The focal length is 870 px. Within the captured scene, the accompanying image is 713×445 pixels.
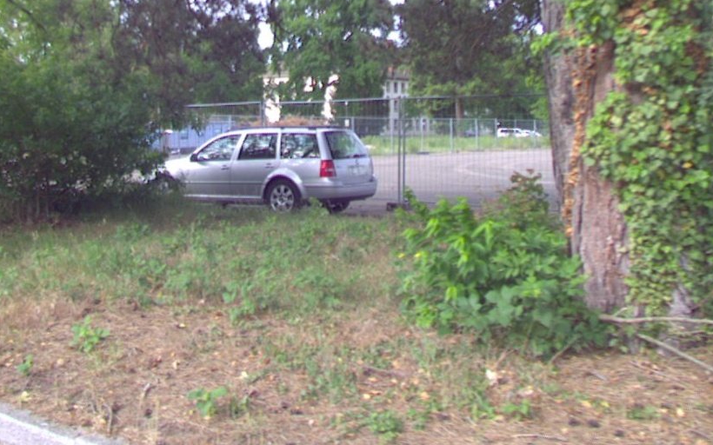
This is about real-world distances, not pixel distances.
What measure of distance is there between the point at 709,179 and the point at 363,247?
4403mm

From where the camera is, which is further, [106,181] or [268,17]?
[106,181]

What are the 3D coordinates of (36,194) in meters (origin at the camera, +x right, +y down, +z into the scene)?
(-4.42, -0.35, 11.58)

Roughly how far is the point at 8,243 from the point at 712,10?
853cm

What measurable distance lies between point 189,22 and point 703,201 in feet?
25.3

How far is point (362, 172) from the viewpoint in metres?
14.1

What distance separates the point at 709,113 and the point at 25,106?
8.42 metres

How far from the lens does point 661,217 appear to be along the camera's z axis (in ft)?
14.8

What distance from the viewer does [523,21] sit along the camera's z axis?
13.8 m

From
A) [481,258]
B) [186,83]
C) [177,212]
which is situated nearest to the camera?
[481,258]

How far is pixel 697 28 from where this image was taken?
4373 mm

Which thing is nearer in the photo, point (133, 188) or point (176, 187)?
point (133, 188)

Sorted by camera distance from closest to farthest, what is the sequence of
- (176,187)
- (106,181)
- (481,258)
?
(481,258) → (106,181) → (176,187)

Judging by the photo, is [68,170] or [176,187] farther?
[176,187]

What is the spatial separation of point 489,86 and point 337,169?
111 inches

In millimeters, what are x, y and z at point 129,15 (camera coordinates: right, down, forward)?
(-3125, -2748, 11434)

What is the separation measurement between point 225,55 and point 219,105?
1244 millimetres

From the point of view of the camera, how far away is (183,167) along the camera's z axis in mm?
14815

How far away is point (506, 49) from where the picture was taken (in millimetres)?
14082

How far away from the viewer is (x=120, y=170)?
38.8ft

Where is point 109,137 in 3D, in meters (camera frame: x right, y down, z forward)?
(-3.21, -1.05, 10.91)

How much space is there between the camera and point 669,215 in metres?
4.50

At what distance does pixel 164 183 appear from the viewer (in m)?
13.7
